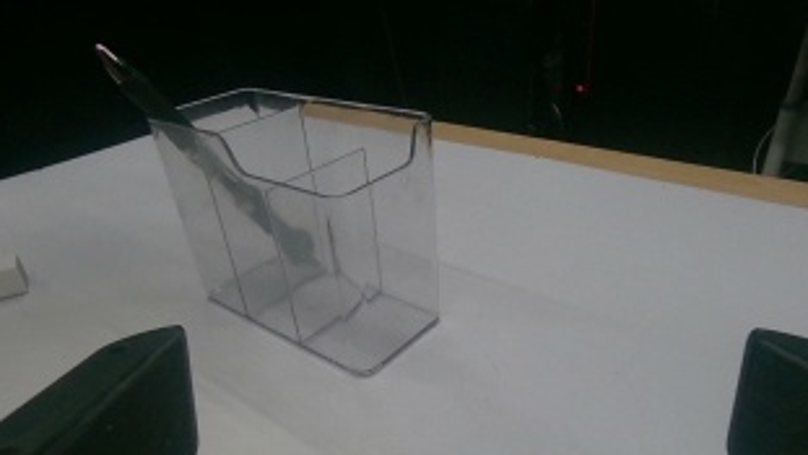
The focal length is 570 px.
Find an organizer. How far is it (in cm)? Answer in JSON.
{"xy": [274, 209], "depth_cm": 22.6}
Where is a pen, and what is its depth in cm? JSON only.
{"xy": [292, 237], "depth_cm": 22.9}
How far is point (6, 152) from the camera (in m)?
0.590
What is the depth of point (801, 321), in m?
0.261
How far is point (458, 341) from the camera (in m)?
0.269
